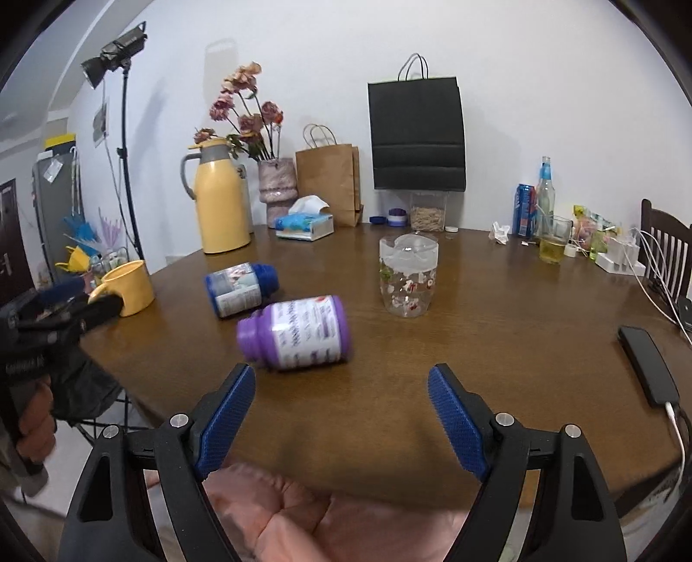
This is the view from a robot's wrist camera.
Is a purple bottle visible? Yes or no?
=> yes
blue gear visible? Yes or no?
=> no
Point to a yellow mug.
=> (127, 288)
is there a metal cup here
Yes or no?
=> no
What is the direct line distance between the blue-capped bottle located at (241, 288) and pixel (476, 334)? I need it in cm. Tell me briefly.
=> Straight line: 29.8 cm.
